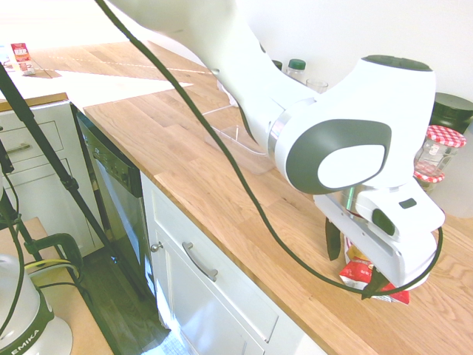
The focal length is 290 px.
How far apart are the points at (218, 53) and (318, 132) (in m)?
0.133
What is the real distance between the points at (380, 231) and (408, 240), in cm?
3.6
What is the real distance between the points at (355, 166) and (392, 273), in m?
0.173
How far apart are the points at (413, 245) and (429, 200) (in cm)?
5.8
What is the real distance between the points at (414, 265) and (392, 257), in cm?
2.9
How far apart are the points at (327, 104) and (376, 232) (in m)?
0.192
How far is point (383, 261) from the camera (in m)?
0.368
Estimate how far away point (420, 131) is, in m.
0.292
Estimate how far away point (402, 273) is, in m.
0.337
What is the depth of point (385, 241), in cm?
35.9
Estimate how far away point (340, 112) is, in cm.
26.9
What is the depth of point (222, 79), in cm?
32.3
